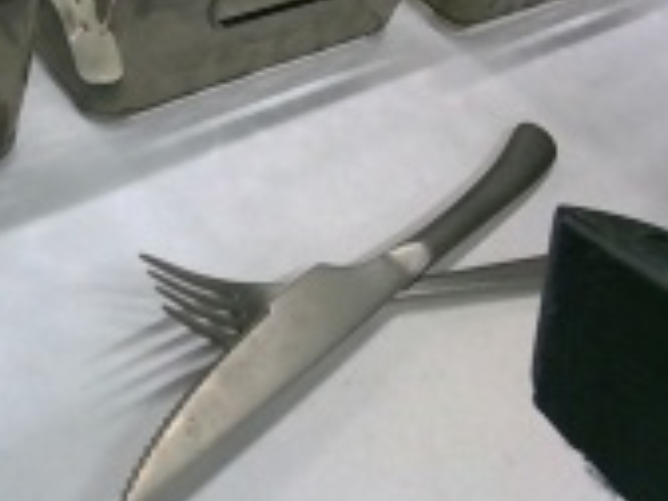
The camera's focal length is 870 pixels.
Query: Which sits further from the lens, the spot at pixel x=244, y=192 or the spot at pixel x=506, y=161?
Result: the spot at pixel x=506, y=161
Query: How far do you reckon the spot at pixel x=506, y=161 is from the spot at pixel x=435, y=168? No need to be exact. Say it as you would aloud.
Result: three centimetres
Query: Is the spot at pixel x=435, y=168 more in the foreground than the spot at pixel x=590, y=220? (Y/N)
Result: N
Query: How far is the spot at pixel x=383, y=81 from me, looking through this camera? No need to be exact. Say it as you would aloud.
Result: thirty-four centimetres
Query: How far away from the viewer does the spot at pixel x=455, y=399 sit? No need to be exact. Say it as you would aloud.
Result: twenty-five centimetres
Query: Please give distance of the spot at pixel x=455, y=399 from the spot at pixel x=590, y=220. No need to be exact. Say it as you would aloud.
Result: sixteen centimetres
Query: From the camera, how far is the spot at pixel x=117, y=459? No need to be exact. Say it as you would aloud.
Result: twenty centimetres
